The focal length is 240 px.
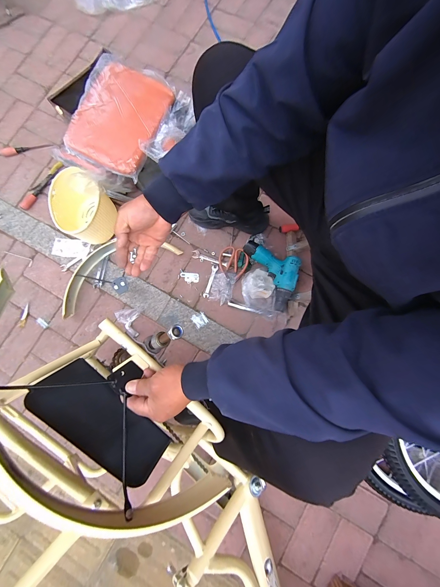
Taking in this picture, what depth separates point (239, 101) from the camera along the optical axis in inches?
12.69

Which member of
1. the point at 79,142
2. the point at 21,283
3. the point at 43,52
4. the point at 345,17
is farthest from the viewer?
the point at 43,52

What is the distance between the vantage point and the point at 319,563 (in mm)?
646

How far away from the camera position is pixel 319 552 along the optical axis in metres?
0.654

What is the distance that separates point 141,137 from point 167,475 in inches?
33.59

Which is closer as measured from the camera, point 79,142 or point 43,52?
point 79,142

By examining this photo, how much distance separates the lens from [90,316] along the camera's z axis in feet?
2.679

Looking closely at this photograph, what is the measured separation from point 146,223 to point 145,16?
1235mm

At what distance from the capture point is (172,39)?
1013 millimetres

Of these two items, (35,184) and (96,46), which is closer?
(35,184)

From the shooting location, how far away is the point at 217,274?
2.651 ft

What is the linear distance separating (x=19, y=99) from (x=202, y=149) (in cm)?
118.8

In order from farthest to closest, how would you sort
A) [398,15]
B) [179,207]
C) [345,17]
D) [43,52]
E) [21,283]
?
[43,52] > [21,283] > [179,207] > [345,17] > [398,15]

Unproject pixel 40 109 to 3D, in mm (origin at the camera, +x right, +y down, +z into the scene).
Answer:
(-741, -758, 985)

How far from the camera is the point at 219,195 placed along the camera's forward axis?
406 millimetres

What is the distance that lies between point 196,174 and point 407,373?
1.175ft

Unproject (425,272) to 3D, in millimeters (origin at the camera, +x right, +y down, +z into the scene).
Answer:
(151, -15, 175)

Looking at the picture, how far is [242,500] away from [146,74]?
1.229 metres

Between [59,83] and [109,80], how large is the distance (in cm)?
50.4

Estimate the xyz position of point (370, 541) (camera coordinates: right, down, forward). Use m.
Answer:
(0.413, 0.681, 0.656)

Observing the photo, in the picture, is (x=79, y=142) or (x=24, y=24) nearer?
(x=79, y=142)

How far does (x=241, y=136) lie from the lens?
33.7 centimetres

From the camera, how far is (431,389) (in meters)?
0.188
